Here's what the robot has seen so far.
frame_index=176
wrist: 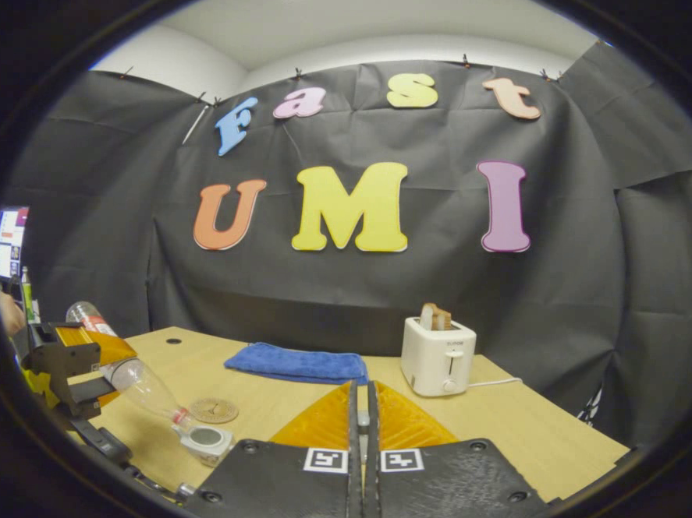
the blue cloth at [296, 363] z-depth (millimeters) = 578
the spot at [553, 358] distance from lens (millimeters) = 462
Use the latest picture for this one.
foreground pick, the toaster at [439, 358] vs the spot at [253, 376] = toaster at [439, 358]
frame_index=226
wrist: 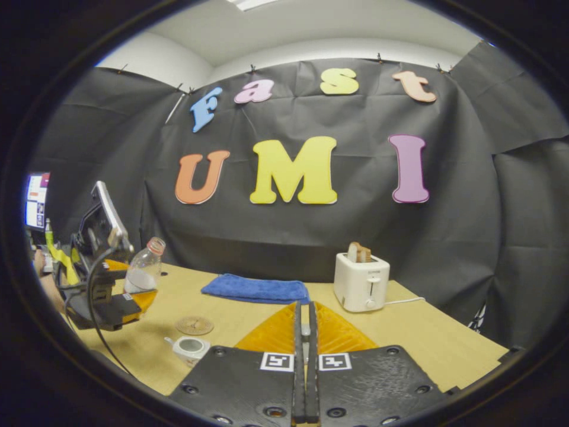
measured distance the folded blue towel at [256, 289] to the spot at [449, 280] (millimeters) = 701
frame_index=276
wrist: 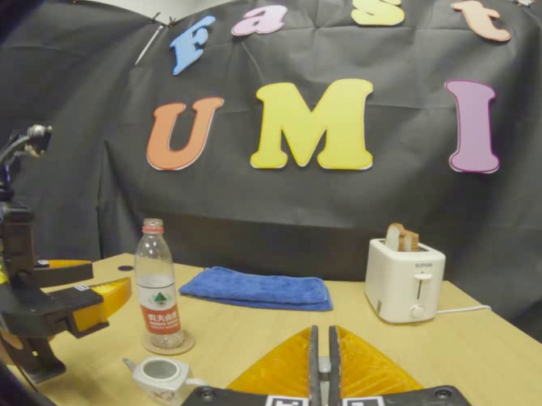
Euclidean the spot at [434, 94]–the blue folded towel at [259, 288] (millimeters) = 736
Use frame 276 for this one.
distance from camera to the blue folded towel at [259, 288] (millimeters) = 597
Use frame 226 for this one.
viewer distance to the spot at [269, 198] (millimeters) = 745
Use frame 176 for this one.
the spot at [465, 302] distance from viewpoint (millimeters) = 604
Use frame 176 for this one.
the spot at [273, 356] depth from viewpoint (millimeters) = 613
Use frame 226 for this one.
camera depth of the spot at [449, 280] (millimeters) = 457
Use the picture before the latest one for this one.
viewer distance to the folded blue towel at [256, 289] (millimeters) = 596
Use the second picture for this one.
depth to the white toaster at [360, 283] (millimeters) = 415
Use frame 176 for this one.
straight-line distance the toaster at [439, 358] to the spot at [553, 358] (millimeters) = 414
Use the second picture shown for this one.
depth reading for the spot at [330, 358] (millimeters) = 60
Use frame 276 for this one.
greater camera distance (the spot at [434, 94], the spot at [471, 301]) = spot at [434, 94]
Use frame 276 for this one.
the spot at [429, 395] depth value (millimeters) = 51
